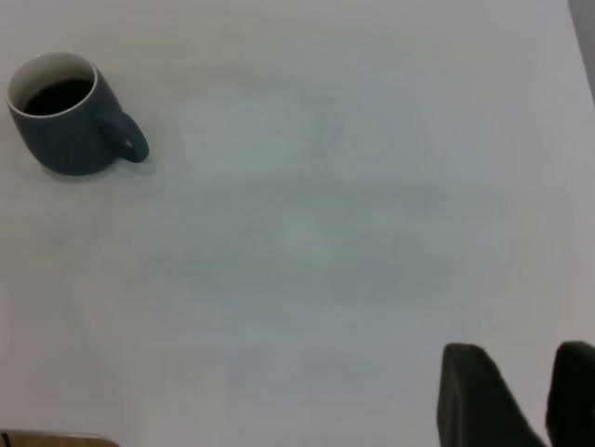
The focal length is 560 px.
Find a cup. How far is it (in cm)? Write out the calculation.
Position in the image: (68, 126)
Edges: (30, 149), (112, 92)
Span in the image = √((112 - 30)² + (149 - 92)²) = 100 px
True span ≈ 9.6 cm
Distance from the camera = focal length · true span / span in the image = 560 · 9.6 / 100 = 53.8 cm
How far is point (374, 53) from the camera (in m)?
0.65
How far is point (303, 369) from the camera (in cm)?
47.3
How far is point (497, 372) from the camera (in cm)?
47.7
